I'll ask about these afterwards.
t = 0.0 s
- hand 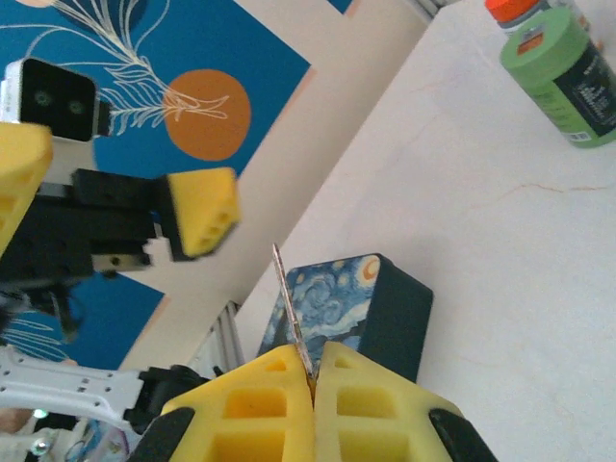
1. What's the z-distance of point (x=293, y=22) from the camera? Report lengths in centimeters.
68.9 cm.
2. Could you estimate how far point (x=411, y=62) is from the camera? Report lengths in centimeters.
68.3 cm.
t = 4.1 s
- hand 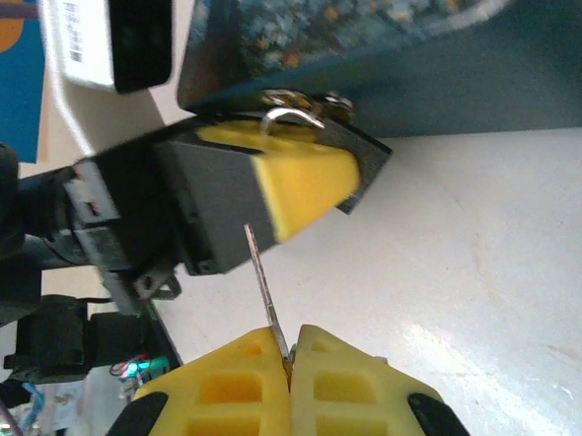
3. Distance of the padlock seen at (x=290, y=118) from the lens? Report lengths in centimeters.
15.6 cm.
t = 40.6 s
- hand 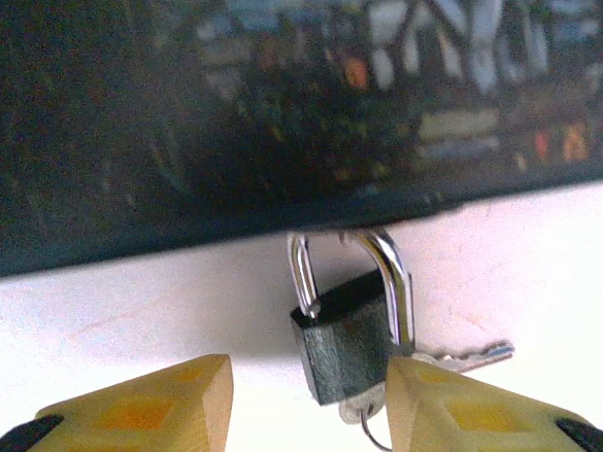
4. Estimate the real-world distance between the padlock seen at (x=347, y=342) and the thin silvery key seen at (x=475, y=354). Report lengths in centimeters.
4.6 cm.
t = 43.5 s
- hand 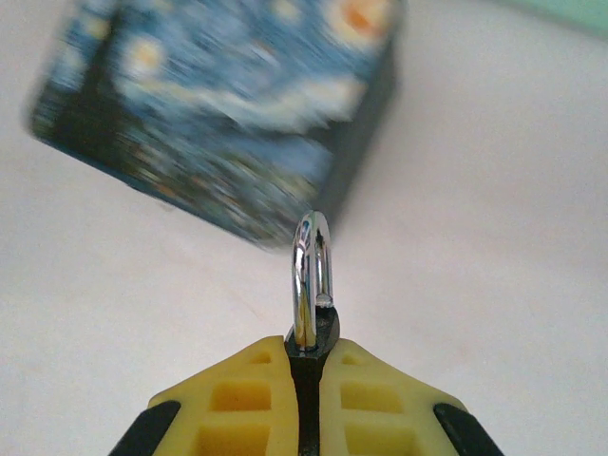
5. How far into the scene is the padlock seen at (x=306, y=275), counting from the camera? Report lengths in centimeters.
8.7 cm.
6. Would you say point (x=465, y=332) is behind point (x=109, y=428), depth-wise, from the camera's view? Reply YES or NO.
NO.
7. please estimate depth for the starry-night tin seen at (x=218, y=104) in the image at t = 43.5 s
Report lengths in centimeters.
17.2 cm.
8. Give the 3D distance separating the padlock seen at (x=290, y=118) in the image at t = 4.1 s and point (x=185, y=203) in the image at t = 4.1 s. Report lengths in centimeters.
5.5 cm.
